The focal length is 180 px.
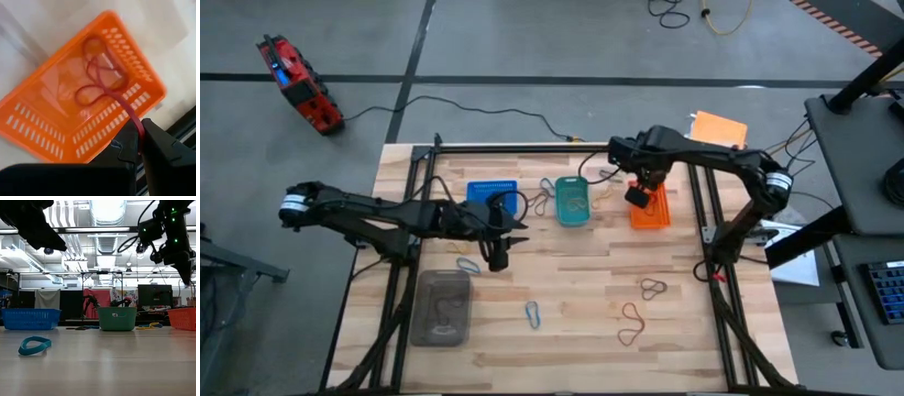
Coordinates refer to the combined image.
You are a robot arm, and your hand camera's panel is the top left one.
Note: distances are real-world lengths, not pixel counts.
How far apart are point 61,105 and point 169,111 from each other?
16.9 cm

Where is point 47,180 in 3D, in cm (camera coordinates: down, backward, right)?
(1.6, -3.6, -1.0)

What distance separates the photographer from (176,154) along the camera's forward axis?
0.197 ft

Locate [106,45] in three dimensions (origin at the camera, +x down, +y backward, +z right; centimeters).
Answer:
(-6.3, -21.5, 1.1)

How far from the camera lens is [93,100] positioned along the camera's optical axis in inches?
9.50

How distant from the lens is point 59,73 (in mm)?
220

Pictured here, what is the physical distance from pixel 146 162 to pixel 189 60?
0.22 m

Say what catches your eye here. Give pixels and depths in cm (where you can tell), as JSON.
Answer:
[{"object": "red band", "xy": [109, 93]}, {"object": "orange basket", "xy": [33, 117], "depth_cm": 22.2}]

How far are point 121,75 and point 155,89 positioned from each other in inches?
2.07

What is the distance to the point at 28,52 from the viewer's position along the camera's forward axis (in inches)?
8.16

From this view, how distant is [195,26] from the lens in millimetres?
229

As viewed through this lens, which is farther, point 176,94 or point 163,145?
point 176,94

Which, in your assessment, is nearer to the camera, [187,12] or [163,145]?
[163,145]

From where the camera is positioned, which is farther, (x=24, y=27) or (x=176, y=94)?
(x=176, y=94)

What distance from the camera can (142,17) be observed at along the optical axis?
21.3cm

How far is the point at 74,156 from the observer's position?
0.734ft

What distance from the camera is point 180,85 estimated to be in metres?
0.26

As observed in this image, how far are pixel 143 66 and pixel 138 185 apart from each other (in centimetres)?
23.3
